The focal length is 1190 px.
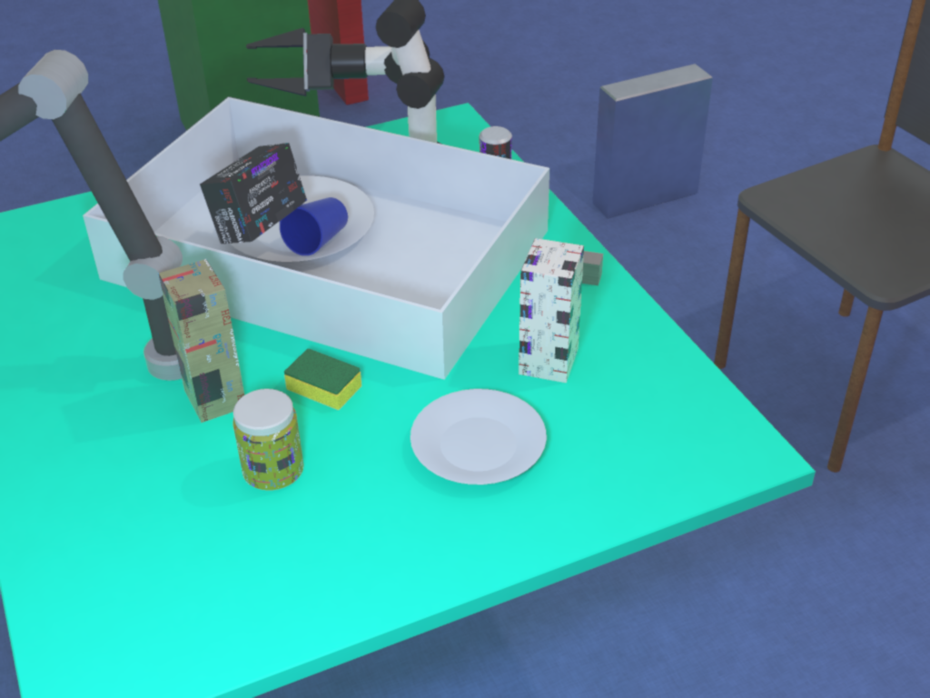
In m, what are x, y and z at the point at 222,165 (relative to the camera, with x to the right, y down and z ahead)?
(-0.430, -0.324, 2.104)

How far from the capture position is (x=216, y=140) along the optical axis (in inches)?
81.42

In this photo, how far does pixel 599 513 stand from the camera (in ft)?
4.87

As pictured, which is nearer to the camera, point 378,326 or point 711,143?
point 378,326

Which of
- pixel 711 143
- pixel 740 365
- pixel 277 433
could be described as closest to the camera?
pixel 277 433

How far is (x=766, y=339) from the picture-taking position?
2.82 metres

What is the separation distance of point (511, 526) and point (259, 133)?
0.96 metres

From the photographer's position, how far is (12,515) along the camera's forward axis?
4.916 ft

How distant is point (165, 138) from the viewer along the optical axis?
3579 millimetres

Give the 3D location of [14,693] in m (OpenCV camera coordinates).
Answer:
(-0.799, 0.609, 2.108)

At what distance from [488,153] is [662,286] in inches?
45.37

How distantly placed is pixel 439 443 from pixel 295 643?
34.8 centimetres

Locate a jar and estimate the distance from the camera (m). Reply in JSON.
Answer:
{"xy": [268, 439], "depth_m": 1.462}

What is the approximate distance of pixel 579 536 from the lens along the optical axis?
1.46 metres

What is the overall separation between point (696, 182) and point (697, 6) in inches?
48.56

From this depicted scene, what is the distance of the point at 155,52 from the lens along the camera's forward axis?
4019mm

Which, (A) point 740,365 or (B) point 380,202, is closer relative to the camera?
(B) point 380,202

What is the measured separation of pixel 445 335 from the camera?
164.0 cm
